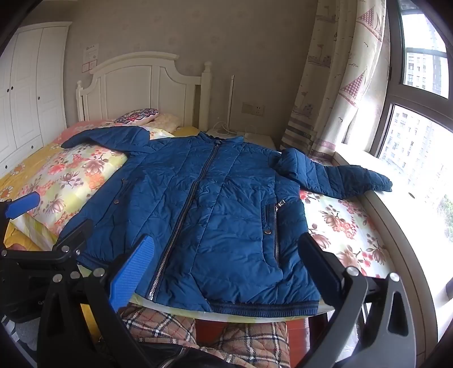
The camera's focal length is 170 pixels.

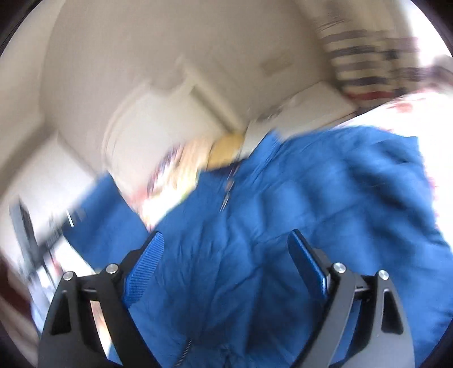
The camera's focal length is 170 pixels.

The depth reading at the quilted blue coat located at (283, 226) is 6.6 in.
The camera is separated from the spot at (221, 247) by 8.2 in.
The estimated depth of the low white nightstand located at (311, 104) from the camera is 25.3 in.
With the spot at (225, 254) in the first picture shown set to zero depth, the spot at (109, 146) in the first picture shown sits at 10.2 in.
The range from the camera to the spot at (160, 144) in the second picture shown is 49.4 in.
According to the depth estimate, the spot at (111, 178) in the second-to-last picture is 16.8 in from the camera.
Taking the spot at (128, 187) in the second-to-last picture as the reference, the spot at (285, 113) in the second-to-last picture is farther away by 35.8 in.
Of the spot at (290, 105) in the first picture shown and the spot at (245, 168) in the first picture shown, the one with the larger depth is the spot at (290, 105) in the first picture shown.
